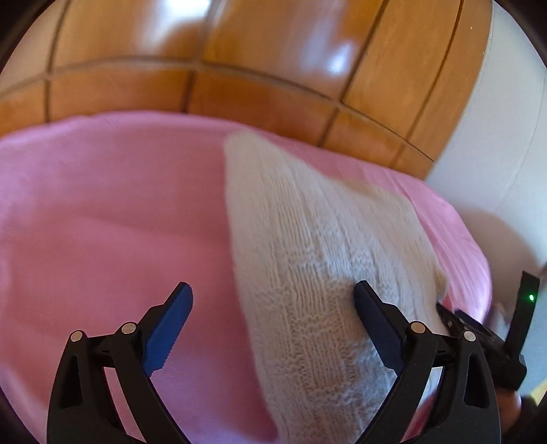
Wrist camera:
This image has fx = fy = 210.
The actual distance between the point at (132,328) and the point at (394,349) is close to 108 millimetres.
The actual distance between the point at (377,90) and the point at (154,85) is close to 590 millimetres.
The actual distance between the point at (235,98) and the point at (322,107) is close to 231 millimetres.
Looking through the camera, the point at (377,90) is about 474 millimetres away.
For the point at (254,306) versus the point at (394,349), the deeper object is the point at (254,306).
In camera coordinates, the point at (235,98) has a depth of 403 millimetres.
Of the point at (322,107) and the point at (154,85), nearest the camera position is the point at (154,85).
